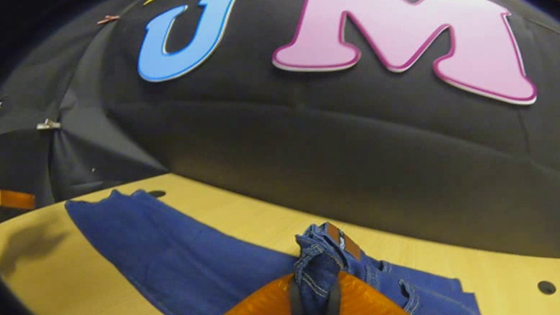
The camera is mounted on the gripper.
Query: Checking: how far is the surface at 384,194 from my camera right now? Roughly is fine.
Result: That's 15 inches.
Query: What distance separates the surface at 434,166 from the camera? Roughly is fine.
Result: About 12 inches from the camera.
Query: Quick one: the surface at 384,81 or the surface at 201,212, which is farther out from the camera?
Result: The farther one is the surface at 201,212.
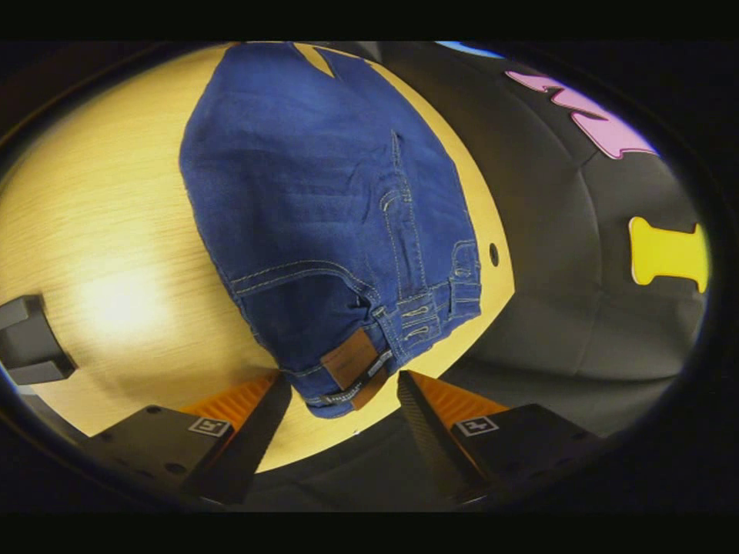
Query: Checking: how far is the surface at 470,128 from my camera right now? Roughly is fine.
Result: That's 16 inches.
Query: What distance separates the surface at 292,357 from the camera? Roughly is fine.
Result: About 5 inches from the camera.
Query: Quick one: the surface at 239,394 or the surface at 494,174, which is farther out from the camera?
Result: The farther one is the surface at 494,174.
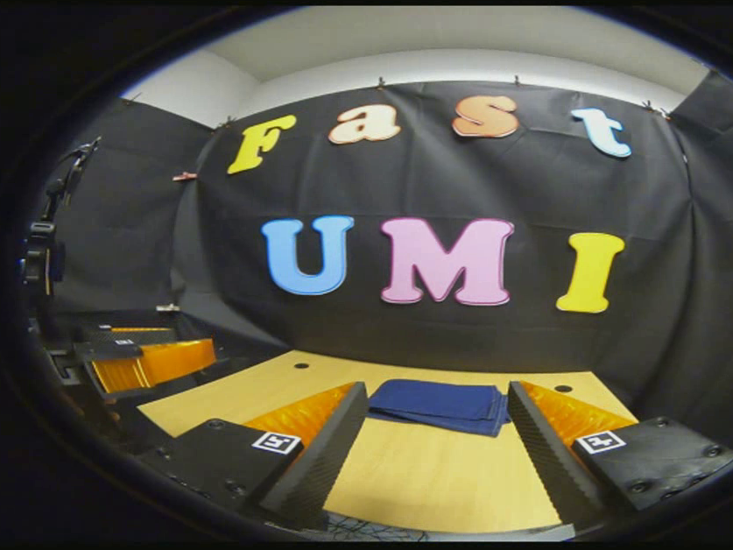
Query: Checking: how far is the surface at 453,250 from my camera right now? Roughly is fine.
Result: That's 28 inches.
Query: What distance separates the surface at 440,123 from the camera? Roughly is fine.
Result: About 26 inches from the camera.
